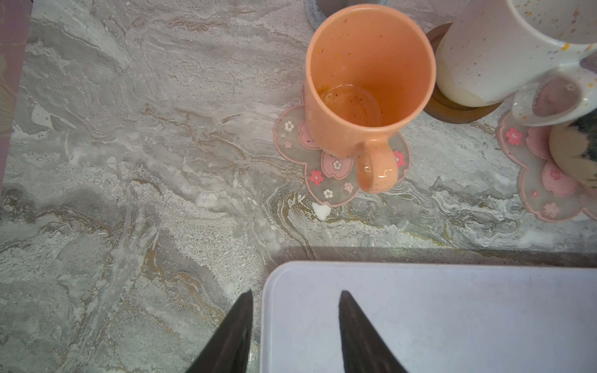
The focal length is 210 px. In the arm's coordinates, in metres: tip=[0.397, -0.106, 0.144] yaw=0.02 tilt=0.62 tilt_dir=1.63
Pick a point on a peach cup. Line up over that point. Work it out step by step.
Peach cup: pixel (370, 51)
Going straight down, the gripper lands at: (297, 254)
Offset right in the image ~ 0.064 m
Offset up in the image ~ 0.170 m
Image right, in the arm's axes = (cos(yaw), sin(yaw)) = (cos(0.02), sin(0.02)) = (1.000, 0.020)
Image up, in the arm's axes = (-sin(yaw), cos(yaw)) = (-0.020, 1.000)
Move = offset right * image right + offset up * image up = 0.064 * (1.000, 0.020) + 0.170 * (-0.020, 1.000) = (0.061, 0.171) m
New position = tip + move = (0.397, -0.106) + (0.061, 0.171) = (0.458, 0.065) m
Distance to move = sqrt(0.061**2 + 0.171**2) = 0.182 m
Lined up before moving (within 0.02 m)? 0.182 >= 0.02, so no
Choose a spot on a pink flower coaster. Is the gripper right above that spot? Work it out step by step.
Pink flower coaster: pixel (330, 172)
Going straight down, the gripper lands at: (297, 254)
Offset right in the image ~ 0.037 m
Offset up in the image ~ 0.082 m
Image right, in the arm's axes = (cos(yaw), sin(yaw)) = (cos(0.02), sin(0.02)) = (1.000, 0.020)
Image up, in the arm's axes = (-sin(yaw), cos(yaw)) = (-0.020, 1.000)
Move = offset right * image right + offset up * image up = 0.037 * (1.000, 0.020) + 0.082 * (-0.020, 1.000) = (0.035, 0.083) m
New position = tip + move = (0.397, -0.106) + (0.035, 0.083) = (0.432, -0.023) m
Distance to move = sqrt(0.035**2 + 0.083**2) = 0.090 m
Lined up (within 0.02 m)? 0.090 >= 0.02, so no
